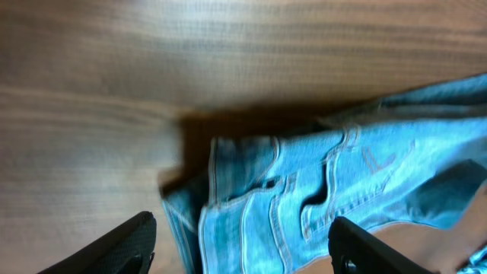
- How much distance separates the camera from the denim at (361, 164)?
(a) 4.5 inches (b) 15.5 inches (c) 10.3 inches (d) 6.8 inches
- c
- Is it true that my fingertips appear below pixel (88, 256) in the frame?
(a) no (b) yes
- a
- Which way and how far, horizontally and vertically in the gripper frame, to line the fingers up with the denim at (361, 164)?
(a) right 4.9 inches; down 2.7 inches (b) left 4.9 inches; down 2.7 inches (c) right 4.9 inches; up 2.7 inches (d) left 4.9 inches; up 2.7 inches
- a
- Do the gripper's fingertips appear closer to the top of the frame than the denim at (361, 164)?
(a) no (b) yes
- a
